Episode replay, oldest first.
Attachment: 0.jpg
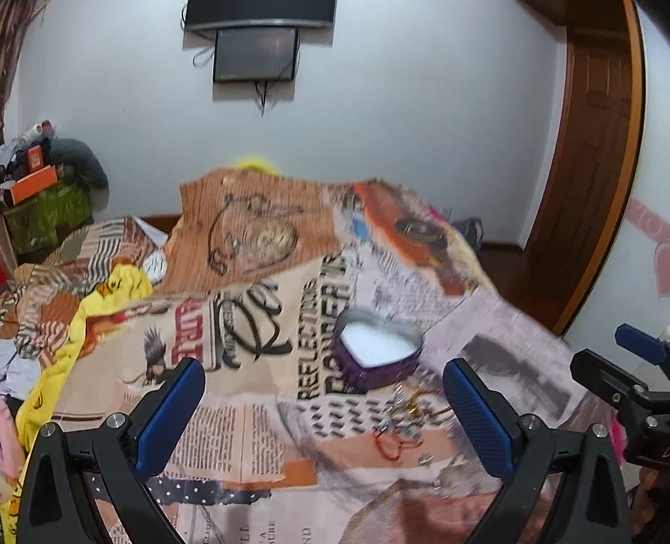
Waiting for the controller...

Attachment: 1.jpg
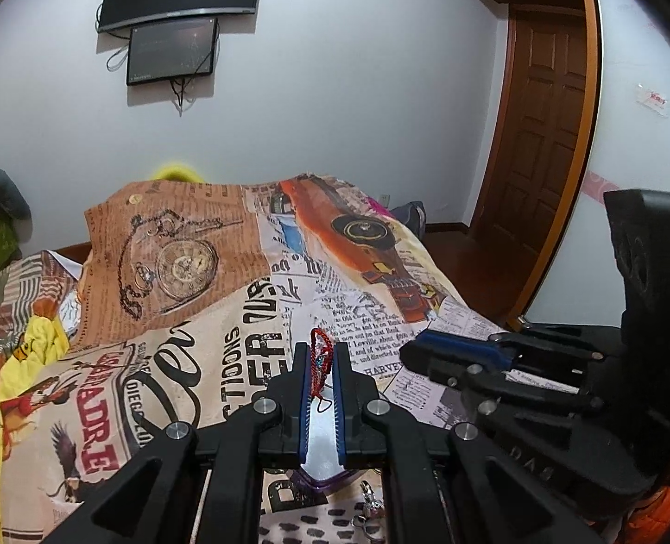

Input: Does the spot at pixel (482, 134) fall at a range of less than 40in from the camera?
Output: nope
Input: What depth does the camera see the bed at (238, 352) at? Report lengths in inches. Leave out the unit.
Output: 10.7
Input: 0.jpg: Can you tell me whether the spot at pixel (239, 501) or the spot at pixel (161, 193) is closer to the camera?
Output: spot at pixel (239, 501)
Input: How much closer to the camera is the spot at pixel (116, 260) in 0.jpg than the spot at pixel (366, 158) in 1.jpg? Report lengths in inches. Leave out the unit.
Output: 32.7
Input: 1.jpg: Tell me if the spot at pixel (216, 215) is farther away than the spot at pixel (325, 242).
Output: nope
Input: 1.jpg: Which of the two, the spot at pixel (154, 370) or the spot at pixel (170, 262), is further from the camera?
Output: spot at pixel (170, 262)
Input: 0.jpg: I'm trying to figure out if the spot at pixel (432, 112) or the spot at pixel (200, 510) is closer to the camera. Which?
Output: spot at pixel (200, 510)
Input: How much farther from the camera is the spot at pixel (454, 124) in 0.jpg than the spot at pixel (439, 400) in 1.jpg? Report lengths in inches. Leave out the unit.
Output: 47.1
